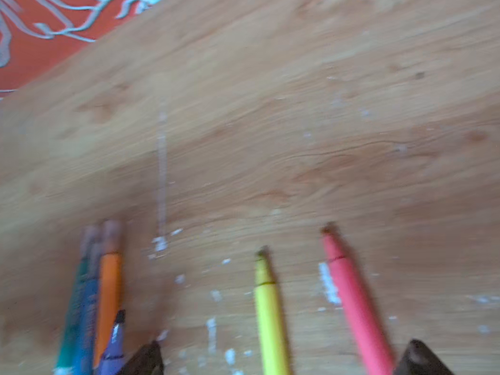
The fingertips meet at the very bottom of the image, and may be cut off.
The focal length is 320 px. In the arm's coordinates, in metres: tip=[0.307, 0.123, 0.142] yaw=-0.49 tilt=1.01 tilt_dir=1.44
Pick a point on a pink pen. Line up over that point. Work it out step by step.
Pink pen: at (355, 301)
Where the gripper would land: (376, 348)
Gap right in the picture ~ -0.010 m
Gap up in the picture ~ 0.024 m
Picture right, in the arm's axes = (cos(yaw), sin(yaw)) = (cos(-0.49), sin(-0.49)) = (0.882, -0.471)
Picture up, in the arm's axes = (-sin(yaw), cos(yaw)) = (0.471, 0.882)
Move = gap right * picture right + gap up * picture up = -0.010 * (0.882, -0.471) + 0.024 * (0.471, 0.882) = (0.002, 0.026) m
New position = tip + move = (0.307, 0.123) + (0.002, 0.026) = (0.309, 0.149) m
Distance to move = sqrt(0.002**2 + 0.026**2) = 0.026 m
Already lined up (within 0.02 m)? 0.026 >= 0.02, so no
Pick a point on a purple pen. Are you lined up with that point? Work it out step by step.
Purple pen: at (113, 357)
Where the gripper would land: (376, 348)
Gap right in the picture ~ -0.153 m
Gap up in the picture ~ -0.004 m
Picture right, in the arm's axes = (cos(yaw), sin(yaw)) = (cos(-0.49), sin(-0.49)) = (0.882, -0.471)
Picture up, in the arm's axes = (-sin(yaw), cos(yaw)) = (0.471, 0.882)
Move = gap right * picture right + gap up * picture up = -0.153 * (0.882, -0.471) + (-0.004) * (0.471, 0.882) = (-0.137, 0.069) m
New position = tip + move = (0.307, 0.123) + (-0.137, 0.069) = (0.170, 0.192) m
Distance to move = sqrt((-0.137)**2 + 0.069**2) = 0.153 m
Lined up (within 0.02 m)? 0.153 >= 0.02, so no
